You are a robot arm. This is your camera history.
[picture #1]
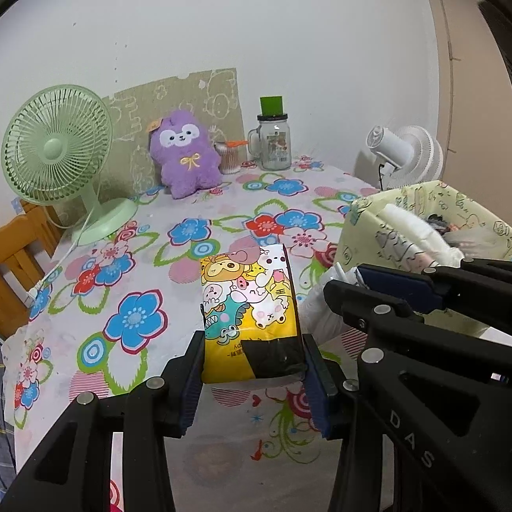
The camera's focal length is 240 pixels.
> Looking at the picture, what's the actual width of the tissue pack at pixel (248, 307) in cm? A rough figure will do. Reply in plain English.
The tissue pack at pixel (248, 307) is roughly 4 centimetres across.
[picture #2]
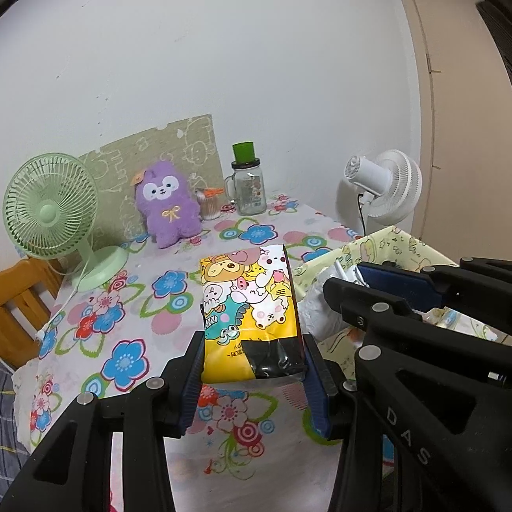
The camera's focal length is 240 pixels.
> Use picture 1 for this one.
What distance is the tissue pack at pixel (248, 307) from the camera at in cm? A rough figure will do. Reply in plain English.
Along the camera's viewing axis, the tissue pack at pixel (248, 307) is 11 centimetres out.
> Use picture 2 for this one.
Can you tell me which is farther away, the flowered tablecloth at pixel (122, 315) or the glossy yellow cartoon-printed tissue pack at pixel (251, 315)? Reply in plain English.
Of the pair the flowered tablecloth at pixel (122, 315) and the glossy yellow cartoon-printed tissue pack at pixel (251, 315), the one farther out is the flowered tablecloth.
